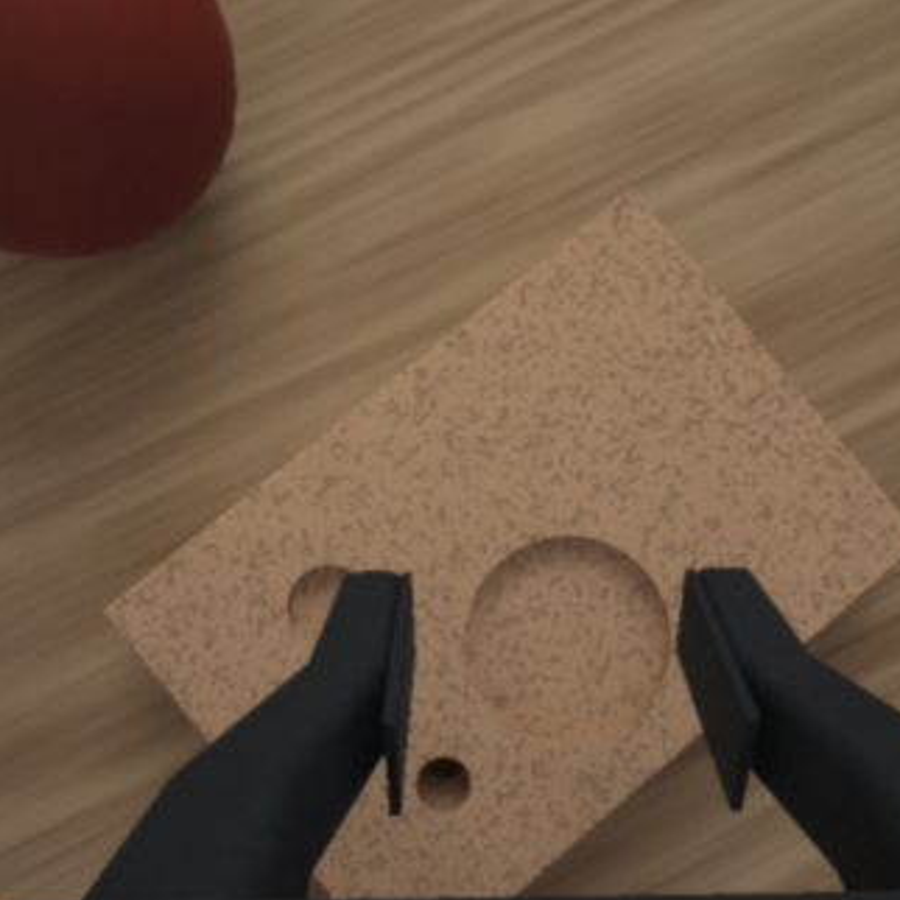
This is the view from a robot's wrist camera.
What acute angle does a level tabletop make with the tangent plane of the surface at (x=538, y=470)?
approximately 0 degrees
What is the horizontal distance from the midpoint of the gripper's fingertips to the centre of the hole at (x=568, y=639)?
approximately 1.3 centimeters
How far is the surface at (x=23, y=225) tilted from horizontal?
approximately 75 degrees
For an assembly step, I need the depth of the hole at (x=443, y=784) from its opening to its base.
approximately 1.9 centimeters
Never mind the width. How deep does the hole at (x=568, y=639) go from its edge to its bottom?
approximately 0.4 centimeters
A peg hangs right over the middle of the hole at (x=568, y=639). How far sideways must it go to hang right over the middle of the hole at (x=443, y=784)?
approximately 3.4 centimeters
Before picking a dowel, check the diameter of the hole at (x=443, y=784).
approximately 1.0 centimeters
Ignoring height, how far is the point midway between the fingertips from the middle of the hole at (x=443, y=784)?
approximately 3.8 centimeters
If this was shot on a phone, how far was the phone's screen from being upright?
approximately 87 degrees
